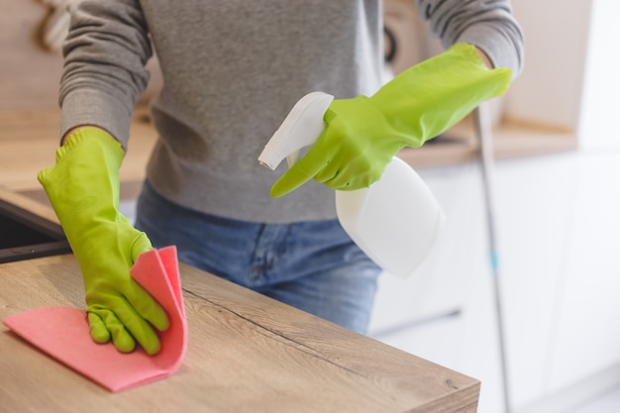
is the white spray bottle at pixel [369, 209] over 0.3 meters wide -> No.
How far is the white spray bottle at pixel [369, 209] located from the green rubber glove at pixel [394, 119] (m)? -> 0.13
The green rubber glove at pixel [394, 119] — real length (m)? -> 0.30
